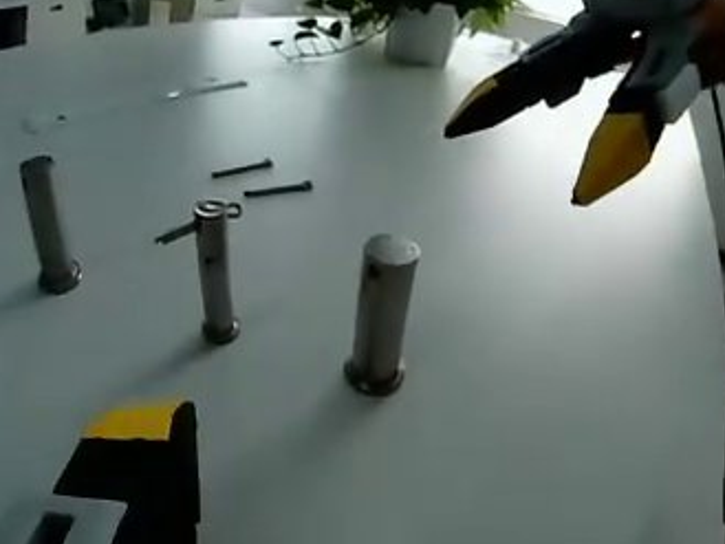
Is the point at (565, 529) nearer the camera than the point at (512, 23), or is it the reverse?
point at (565, 529)

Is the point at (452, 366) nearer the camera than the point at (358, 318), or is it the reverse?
point at (358, 318)

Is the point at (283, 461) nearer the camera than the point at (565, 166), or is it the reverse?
point at (283, 461)

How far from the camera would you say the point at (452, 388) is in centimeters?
19.9

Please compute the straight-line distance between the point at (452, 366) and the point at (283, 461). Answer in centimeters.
9.0

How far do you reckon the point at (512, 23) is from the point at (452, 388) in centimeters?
252.1

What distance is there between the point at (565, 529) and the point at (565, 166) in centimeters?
40.9

